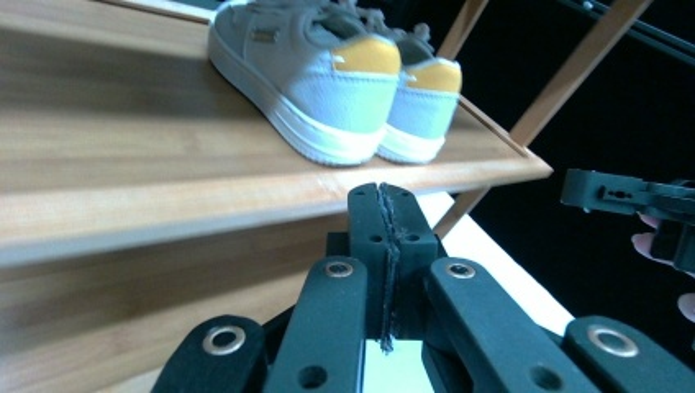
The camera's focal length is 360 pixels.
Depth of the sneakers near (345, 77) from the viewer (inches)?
6.9 in
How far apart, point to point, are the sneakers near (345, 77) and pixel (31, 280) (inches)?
11.0 in
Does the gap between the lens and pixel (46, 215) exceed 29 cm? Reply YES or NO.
NO
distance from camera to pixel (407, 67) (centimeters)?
21.1 cm
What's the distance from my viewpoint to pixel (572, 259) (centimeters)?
106.0 cm
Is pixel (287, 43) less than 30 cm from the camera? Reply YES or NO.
YES
